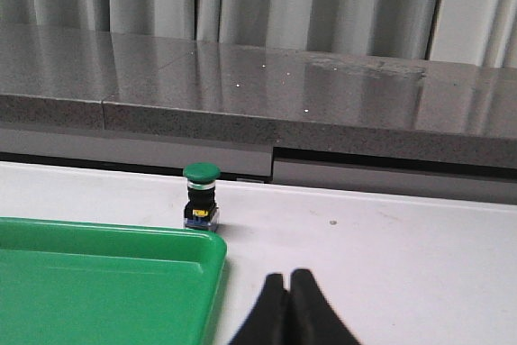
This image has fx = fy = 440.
Q1. Does the part of the green tray at (106, 303) fall inside the left half of the frame?
A1. yes

Q2. If every pixel's y were replaced by height minus y, which side would the green tray at (106, 303) land on, right or left?
A2. left

